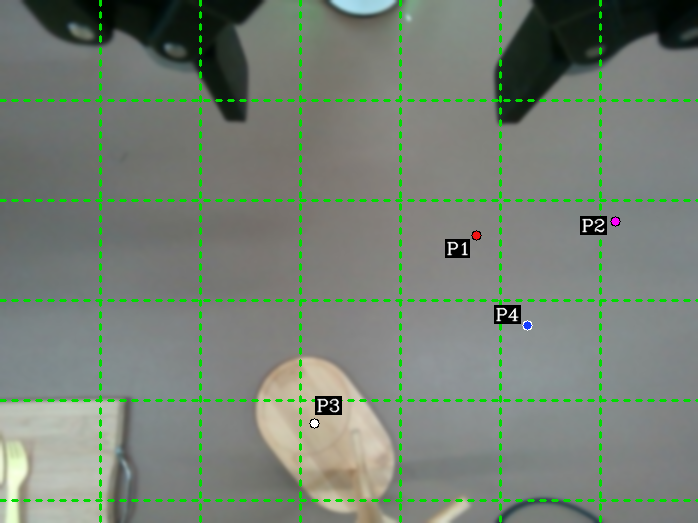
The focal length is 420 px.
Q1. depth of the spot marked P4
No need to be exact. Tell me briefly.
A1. About 62 cm from the camera.

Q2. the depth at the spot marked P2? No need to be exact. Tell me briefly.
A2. Maybe 65 cm.

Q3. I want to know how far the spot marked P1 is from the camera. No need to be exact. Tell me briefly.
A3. Somewhere near 64 cm.

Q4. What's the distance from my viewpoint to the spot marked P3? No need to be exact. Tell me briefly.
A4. That's 57 cm.

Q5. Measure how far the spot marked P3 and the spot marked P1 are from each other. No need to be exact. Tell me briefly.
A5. That's roughly 36 cm.

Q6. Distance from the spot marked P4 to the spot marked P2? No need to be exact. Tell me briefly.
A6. Around 22 cm.

